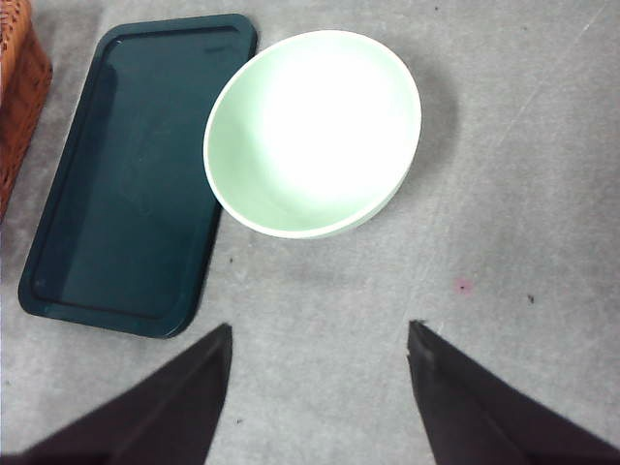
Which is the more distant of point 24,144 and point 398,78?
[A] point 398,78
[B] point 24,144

[B] point 24,144

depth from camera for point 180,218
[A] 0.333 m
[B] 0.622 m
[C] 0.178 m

[A] 0.333 m

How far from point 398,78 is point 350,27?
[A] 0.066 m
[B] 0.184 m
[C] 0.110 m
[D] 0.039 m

[C] 0.110 m

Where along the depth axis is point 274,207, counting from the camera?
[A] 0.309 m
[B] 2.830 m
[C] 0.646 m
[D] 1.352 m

[A] 0.309 m

